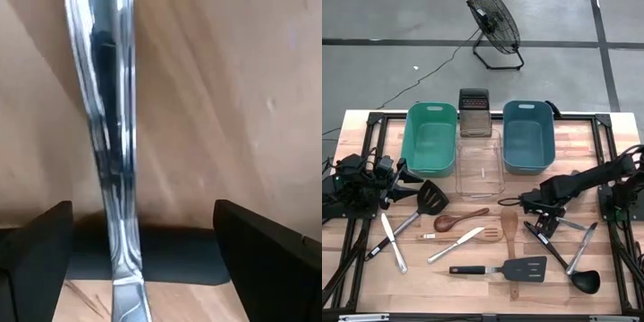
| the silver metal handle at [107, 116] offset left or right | 0.015 meters to the left. |
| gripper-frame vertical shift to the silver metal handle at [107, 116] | 0.037 meters up. |
